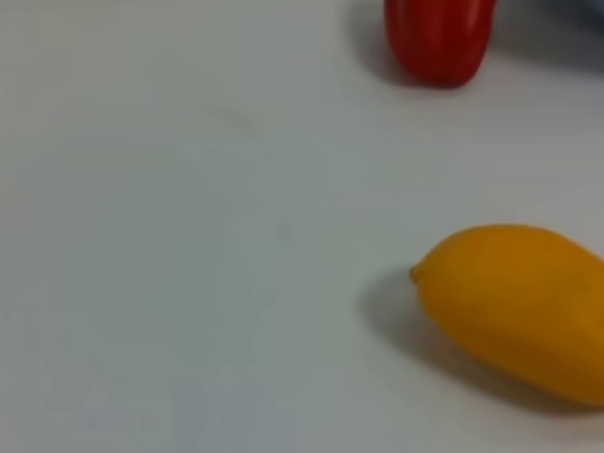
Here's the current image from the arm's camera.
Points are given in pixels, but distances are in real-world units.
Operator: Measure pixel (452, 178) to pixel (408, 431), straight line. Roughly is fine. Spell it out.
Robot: seven inches
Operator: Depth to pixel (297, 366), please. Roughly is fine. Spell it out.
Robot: seventeen inches
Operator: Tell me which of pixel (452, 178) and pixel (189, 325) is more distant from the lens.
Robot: pixel (452, 178)
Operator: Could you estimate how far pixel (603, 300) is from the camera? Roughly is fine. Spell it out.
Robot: fifteen inches
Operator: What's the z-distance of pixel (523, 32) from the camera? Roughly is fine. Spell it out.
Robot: twenty-four inches
